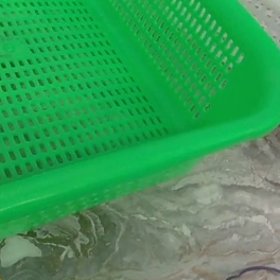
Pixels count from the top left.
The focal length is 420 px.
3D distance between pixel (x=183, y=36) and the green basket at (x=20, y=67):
13cm
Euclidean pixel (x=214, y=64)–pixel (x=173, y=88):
5cm
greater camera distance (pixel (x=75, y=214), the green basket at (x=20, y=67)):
The green basket at (x=20, y=67)
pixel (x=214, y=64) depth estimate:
30cm
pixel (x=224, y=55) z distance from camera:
29cm
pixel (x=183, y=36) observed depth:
33cm
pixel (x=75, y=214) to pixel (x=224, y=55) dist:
15cm
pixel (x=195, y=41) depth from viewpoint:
31cm
